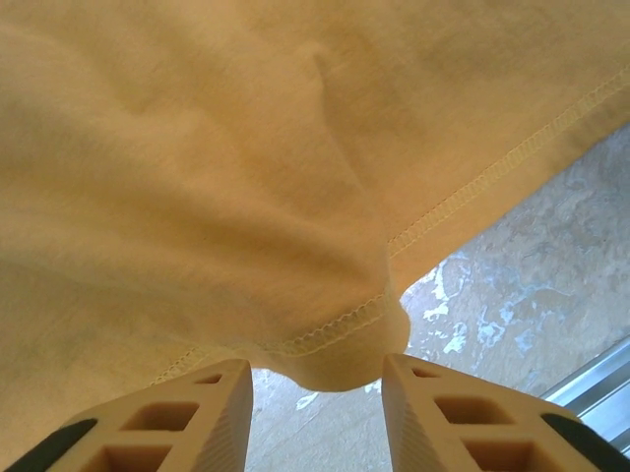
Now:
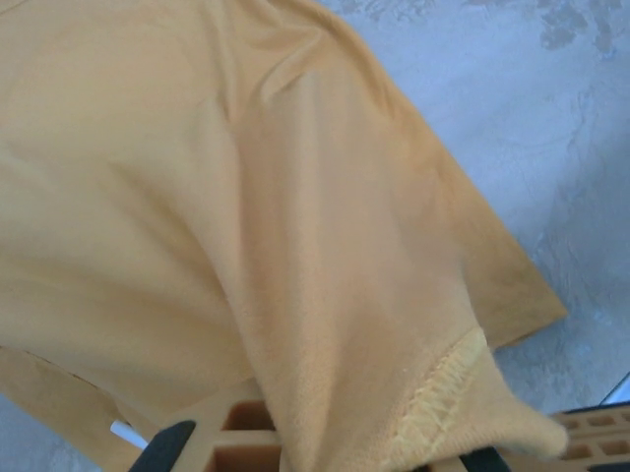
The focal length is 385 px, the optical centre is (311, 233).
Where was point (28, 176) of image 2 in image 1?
out of view
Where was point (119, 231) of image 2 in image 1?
out of view
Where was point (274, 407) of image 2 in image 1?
on the gripper
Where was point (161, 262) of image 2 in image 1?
out of view
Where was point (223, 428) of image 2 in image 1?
on the gripper
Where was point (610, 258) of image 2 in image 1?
out of view
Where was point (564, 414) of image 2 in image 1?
moved
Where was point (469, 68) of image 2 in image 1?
out of view
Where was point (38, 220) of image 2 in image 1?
out of view
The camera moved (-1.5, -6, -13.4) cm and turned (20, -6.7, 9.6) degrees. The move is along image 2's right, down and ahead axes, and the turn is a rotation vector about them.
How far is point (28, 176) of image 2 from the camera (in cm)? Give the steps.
Same point in image 1: out of view, so can't triangulate
Estimated depth ≈ 30.5 cm
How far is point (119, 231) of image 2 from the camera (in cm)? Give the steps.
Same point in image 1: out of view, so can't triangulate
Estimated depth ≈ 28.6 cm
